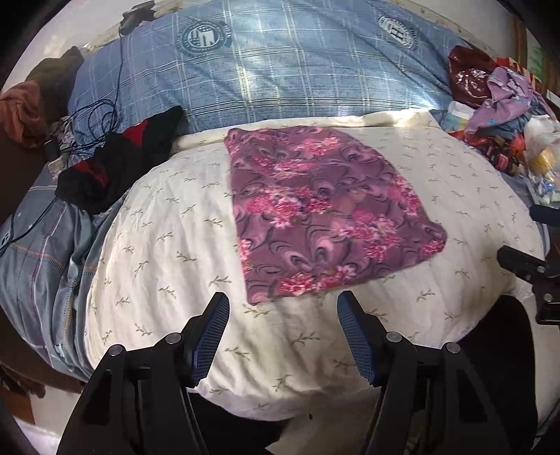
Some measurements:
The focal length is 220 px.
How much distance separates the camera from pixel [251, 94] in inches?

21.8 inches.

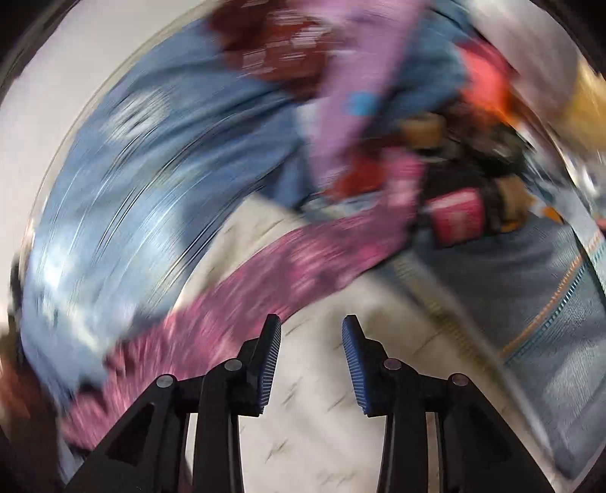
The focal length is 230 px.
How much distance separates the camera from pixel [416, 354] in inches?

4.7 inches.

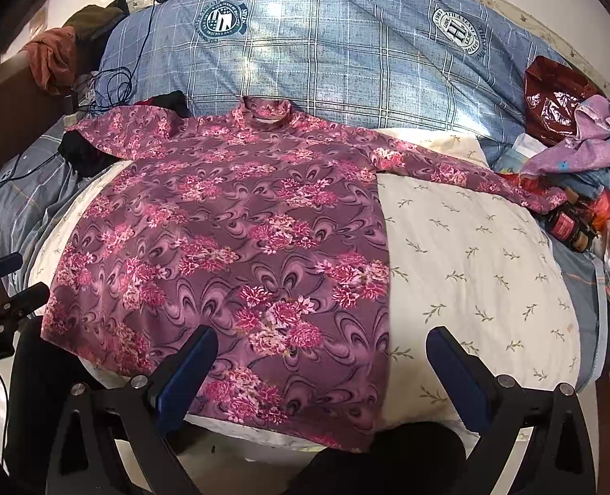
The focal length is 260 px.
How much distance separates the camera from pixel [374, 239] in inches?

9.6 inches.

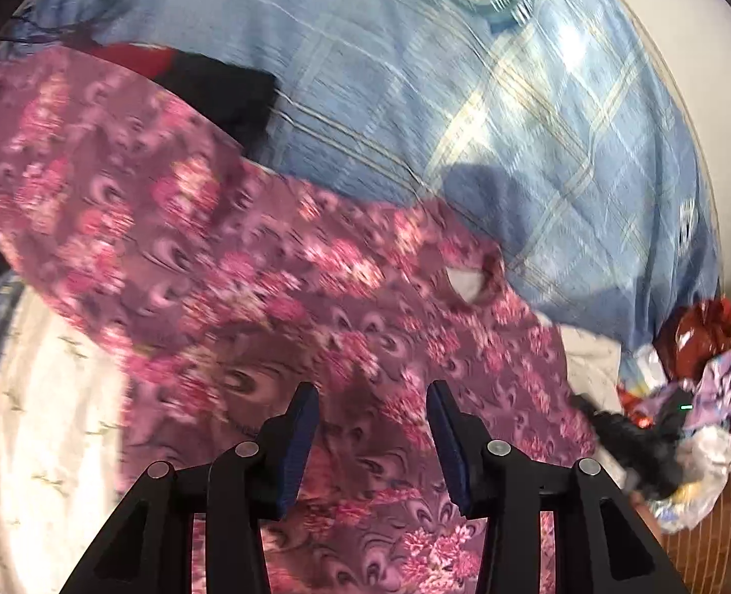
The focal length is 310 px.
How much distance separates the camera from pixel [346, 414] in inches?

6.6 inches.

